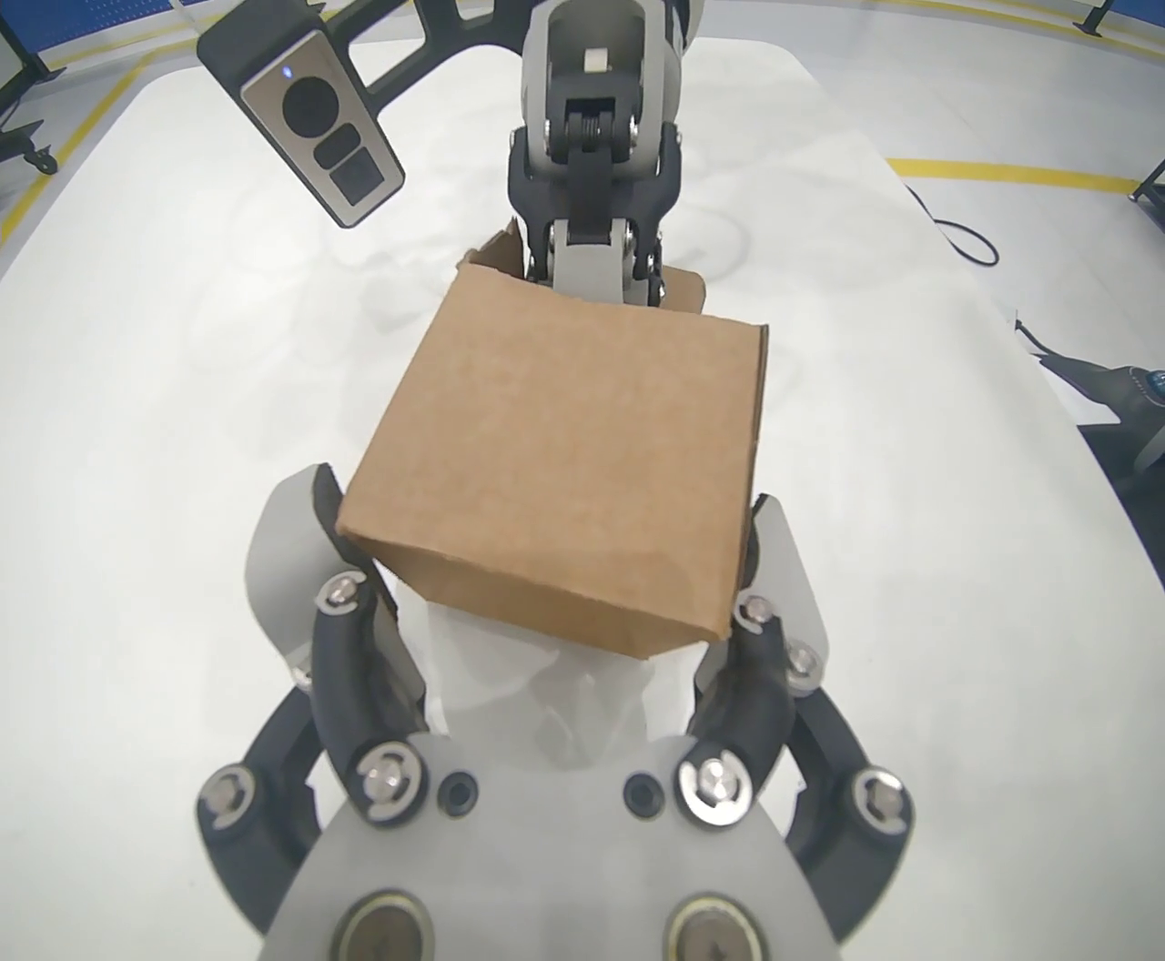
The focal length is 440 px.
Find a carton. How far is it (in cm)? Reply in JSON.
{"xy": [562, 472], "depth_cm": 9.1}
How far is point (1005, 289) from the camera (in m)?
1.05
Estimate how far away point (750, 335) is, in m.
0.11
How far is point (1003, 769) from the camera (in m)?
0.13
